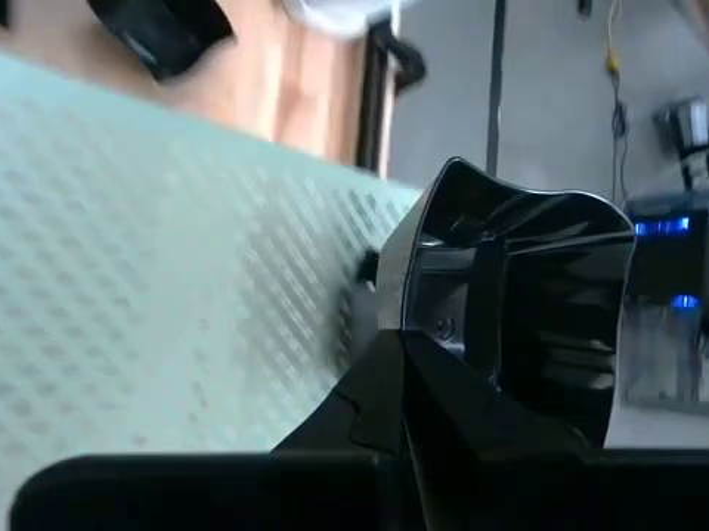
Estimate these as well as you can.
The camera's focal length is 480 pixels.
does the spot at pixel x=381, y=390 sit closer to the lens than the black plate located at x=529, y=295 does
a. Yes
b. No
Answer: a.
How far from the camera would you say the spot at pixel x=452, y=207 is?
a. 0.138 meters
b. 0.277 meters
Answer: a.
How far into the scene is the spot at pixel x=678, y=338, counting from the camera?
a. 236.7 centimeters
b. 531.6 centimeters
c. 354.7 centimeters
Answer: a.
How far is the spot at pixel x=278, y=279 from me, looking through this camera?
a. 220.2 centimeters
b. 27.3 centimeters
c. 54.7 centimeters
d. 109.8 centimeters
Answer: b.
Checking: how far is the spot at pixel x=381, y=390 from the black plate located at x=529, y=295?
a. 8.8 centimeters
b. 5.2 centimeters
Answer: a.
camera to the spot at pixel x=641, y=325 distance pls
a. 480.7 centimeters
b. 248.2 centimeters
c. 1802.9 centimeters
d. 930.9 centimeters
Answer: b.
